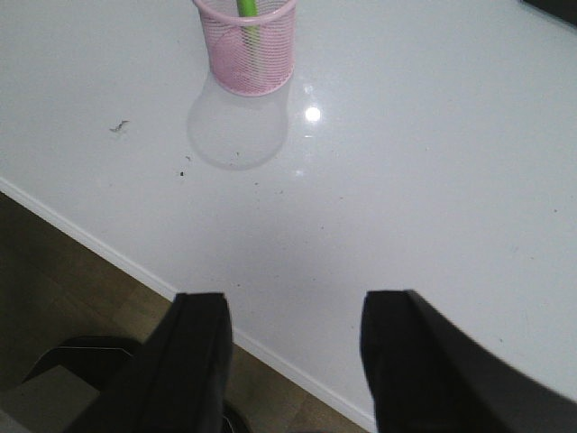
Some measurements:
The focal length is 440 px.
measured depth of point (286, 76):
40.7 cm
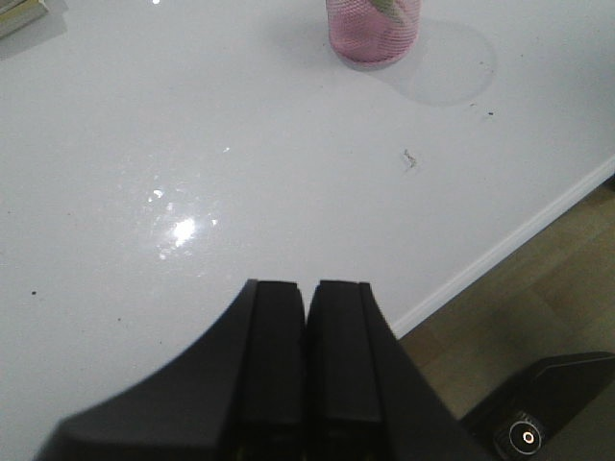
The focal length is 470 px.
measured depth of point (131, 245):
37.5 cm
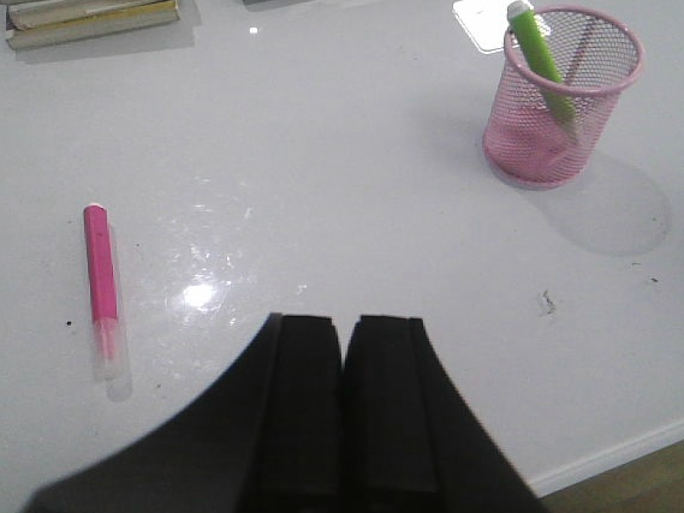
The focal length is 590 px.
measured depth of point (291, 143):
46.9 cm
